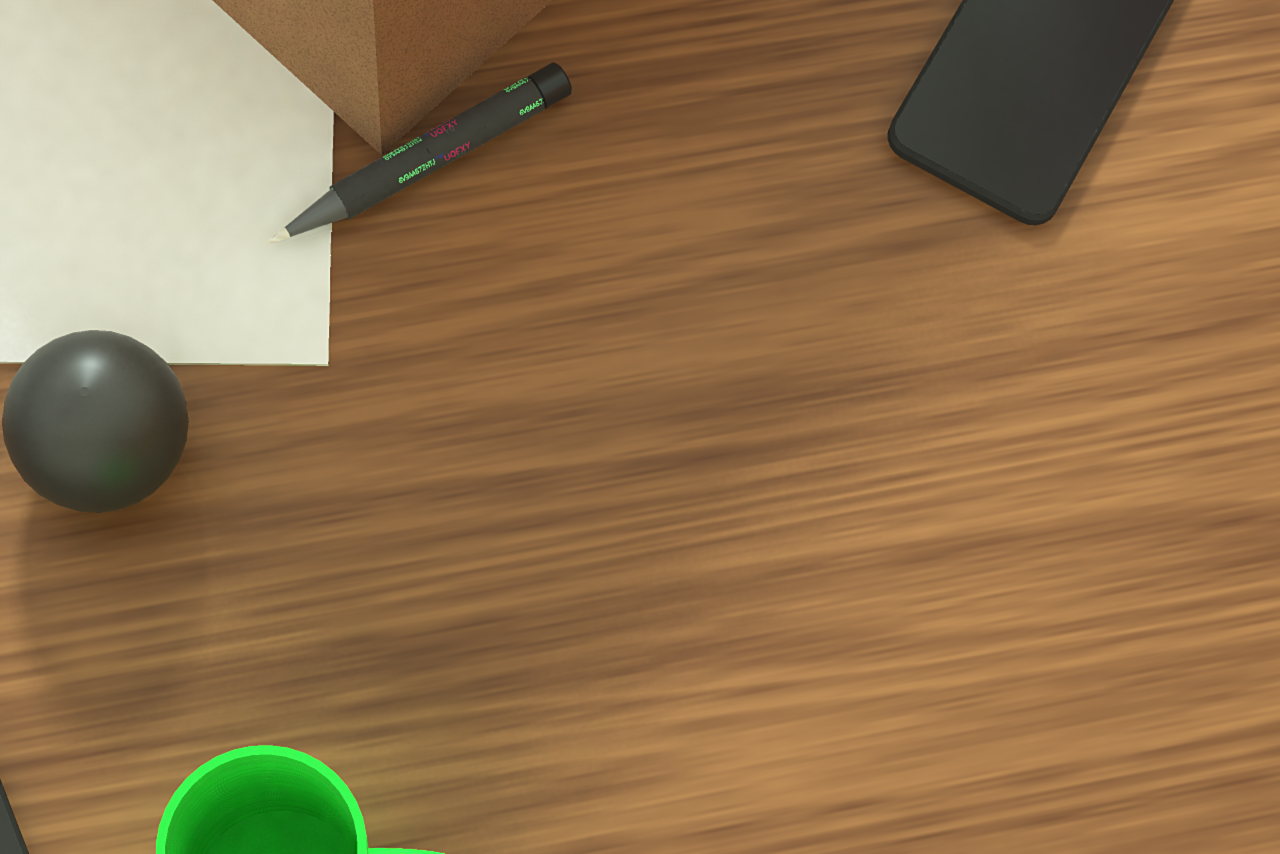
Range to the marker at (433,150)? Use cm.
I'd estimate 104.9cm.
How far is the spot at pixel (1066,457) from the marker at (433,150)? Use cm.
Best guess: 27.2cm.
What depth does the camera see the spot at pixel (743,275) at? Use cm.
Close to 105.9cm.
